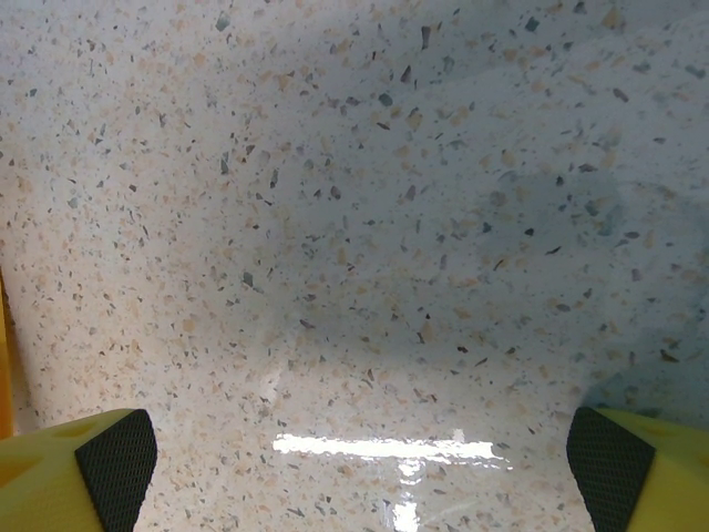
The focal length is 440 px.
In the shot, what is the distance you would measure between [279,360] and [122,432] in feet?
0.147

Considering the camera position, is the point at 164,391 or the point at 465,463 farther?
the point at 164,391

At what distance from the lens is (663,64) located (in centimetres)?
8.0

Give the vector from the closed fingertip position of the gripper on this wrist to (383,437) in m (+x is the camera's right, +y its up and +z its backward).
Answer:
(0.006, -0.008, -0.018)

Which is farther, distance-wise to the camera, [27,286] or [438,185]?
[27,286]

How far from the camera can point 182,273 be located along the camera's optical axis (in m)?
0.128

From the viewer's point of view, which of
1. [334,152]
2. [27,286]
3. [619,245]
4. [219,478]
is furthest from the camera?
[27,286]

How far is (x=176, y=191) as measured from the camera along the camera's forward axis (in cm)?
12.6

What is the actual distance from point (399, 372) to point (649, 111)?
0.076 metres

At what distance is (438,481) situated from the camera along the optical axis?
0.350 feet

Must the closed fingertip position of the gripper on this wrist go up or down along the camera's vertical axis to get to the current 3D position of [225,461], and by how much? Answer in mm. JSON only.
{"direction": "down", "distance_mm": 24}

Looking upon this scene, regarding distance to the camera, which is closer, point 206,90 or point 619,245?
point 619,245

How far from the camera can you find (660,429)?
0.254ft

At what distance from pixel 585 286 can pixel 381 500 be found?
74 mm

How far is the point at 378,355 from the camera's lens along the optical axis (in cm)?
10.8

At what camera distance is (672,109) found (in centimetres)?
8.0

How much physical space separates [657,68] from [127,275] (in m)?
0.146

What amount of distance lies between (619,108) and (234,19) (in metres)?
0.094

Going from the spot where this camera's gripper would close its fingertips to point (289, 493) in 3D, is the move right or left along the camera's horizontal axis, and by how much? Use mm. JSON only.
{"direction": "left", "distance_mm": 21}

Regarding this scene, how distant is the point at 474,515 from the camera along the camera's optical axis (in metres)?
0.104

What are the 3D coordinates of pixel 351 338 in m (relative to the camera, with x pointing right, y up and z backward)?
(-0.001, -0.017, -0.111)

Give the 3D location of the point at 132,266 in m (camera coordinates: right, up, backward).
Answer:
(-0.070, 0.001, -0.136)

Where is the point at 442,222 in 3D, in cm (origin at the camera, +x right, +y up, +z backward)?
(2.0, 1.1, -9.9)

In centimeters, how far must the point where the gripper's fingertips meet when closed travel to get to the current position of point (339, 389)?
2.2

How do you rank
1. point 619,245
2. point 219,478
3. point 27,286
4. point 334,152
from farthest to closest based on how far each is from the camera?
point 27,286 > point 219,478 > point 334,152 > point 619,245

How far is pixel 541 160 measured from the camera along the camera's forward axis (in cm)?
9.0
